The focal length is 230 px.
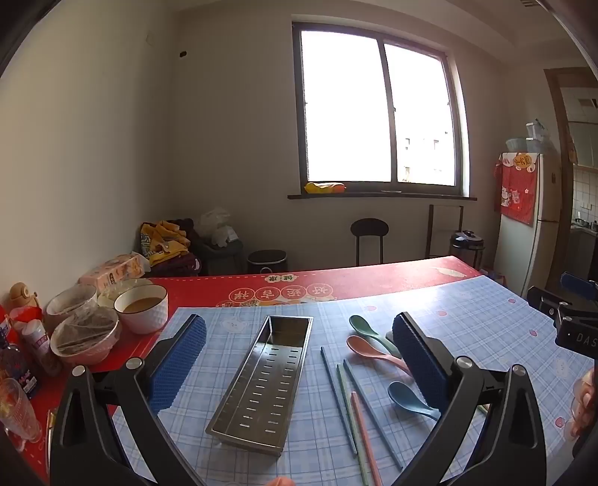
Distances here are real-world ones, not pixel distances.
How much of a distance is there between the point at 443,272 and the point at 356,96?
1.368 m

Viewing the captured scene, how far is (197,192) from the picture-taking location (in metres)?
1.337

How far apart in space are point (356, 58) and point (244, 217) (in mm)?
1475

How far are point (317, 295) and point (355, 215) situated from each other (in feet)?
3.180

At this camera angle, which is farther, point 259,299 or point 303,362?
point 259,299

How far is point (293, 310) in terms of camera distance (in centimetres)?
54.2

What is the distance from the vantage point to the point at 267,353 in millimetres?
397

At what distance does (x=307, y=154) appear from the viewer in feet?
4.768

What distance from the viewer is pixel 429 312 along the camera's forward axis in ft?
1.551

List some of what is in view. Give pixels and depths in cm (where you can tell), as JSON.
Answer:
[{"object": "glass", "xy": [17, 411]}, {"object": "slotted metal utensil tray", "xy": [262, 381], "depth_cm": 32.8}, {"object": "tissue pack", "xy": [112, 275], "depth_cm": 58.6}, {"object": "red cloth", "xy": [336, 279], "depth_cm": 69.7}]

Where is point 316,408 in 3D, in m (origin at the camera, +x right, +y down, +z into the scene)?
(0.027, 0.230, 0.274)

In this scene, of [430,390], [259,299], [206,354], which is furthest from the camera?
[259,299]

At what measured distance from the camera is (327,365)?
354 millimetres

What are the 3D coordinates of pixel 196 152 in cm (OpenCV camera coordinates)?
(-63.8, -61.2, 127.5)

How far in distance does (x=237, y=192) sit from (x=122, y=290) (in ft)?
3.123

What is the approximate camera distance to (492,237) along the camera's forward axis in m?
1.580

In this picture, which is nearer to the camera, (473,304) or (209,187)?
(473,304)

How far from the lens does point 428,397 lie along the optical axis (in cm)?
6.4
